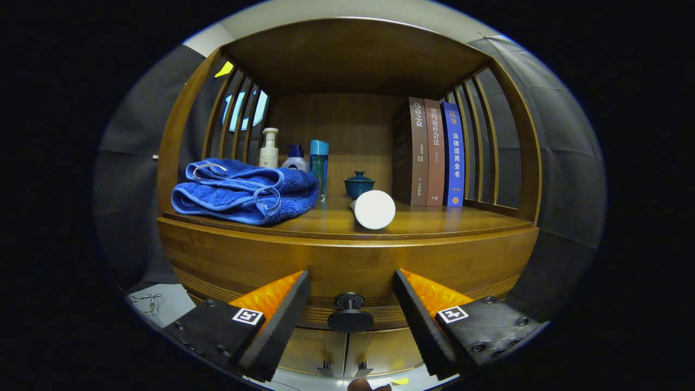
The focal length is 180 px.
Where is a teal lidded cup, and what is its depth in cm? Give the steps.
Position in the image: (358, 184)
Endpoints: (346, 191), (368, 177)
Size in pixels = sqrt((368 - 346)^2 + (191 - 177)^2) = 26 px
Real size: about 5.8 cm
Distance = focal length * real size / size in pixels = 180 * 5.8 / 26 = 40.2 cm
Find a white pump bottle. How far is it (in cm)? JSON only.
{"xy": [269, 147], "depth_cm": 34.6}
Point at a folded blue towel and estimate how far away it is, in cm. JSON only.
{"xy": [244, 193], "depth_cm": 16.0}
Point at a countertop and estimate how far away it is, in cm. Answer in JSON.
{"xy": [434, 220], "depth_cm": 20.2}
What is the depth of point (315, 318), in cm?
13.8
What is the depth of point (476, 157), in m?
0.296
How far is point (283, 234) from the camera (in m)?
0.146
